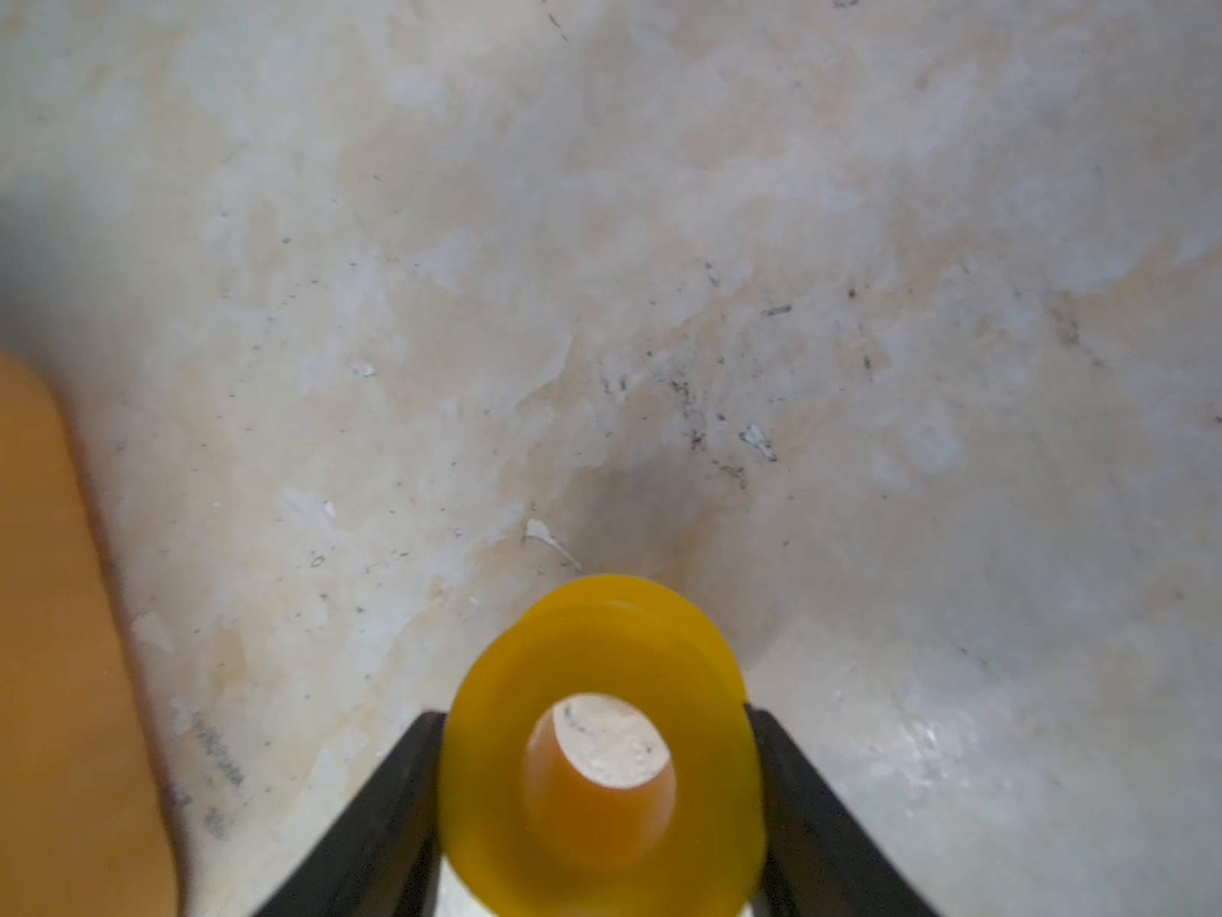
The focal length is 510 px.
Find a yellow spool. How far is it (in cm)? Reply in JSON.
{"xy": [660, 851], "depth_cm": 7.6}
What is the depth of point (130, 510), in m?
0.180
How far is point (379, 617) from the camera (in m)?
0.158
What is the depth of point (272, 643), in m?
0.165
